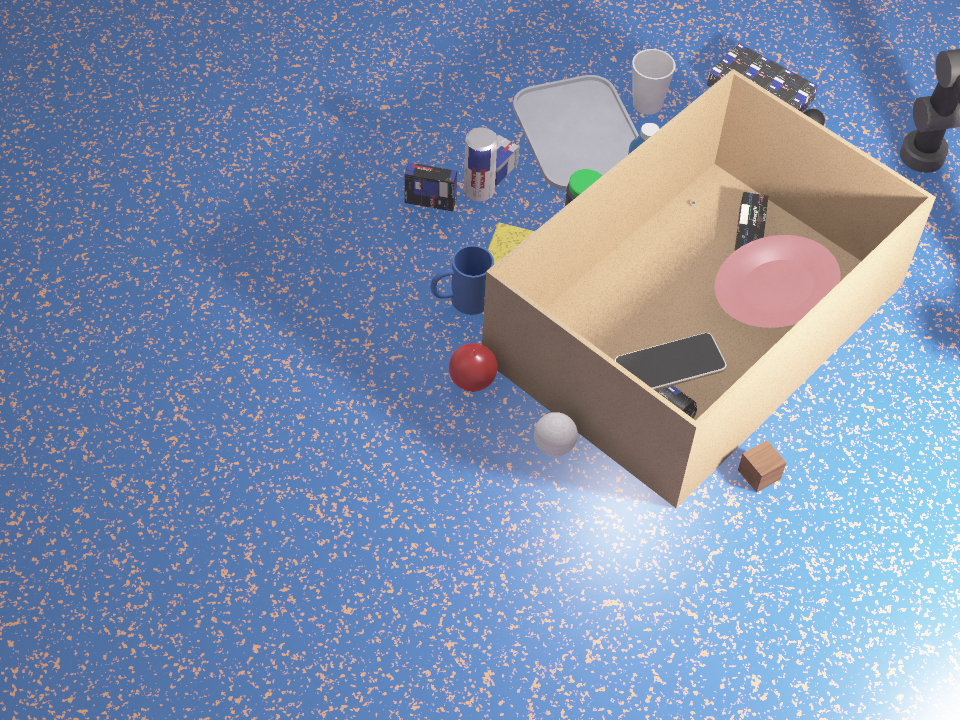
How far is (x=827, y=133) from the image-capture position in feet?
8.729

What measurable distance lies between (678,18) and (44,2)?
118.6 centimetres

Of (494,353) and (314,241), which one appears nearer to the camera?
(494,353)

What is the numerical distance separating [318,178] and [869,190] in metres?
0.925

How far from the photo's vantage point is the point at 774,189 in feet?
9.303

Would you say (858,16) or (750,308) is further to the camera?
(858,16)

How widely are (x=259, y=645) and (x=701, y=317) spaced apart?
89.9 cm

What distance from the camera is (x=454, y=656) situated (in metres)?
2.342

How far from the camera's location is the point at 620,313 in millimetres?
2707

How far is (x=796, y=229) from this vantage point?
2825 mm

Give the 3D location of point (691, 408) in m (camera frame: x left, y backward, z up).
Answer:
(-0.322, -2.530, -0.074)

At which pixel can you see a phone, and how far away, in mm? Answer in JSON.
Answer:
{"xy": [675, 361], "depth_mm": 2559}

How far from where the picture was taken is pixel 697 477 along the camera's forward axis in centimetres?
248.5

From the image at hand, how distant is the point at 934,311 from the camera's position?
2735 mm

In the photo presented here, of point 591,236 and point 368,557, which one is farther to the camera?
point 591,236

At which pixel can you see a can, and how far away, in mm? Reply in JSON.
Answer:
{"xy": [480, 164], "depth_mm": 2761}

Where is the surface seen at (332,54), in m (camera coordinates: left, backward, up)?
(0.270, -3.039, 0.559)

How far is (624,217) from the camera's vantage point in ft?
8.979

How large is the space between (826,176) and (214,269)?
1.017m
